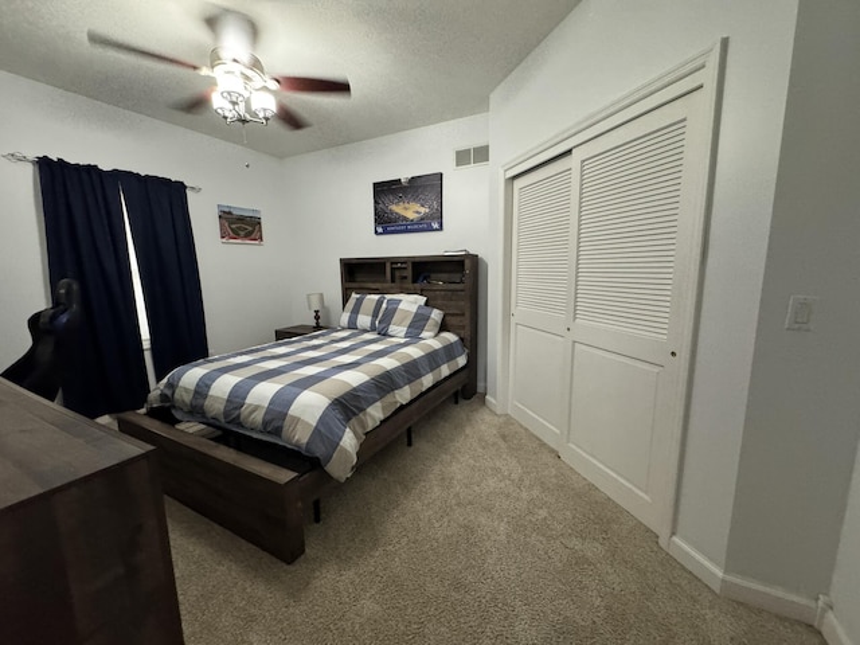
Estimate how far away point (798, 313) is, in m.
1.111
